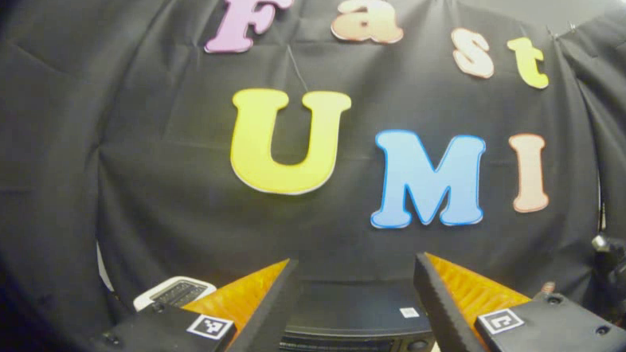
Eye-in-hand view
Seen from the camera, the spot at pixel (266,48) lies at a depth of 28.6in.
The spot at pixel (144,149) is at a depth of 27.1in.
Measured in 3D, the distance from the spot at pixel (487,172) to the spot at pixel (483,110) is 9.4in.
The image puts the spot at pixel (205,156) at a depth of 26.8in.
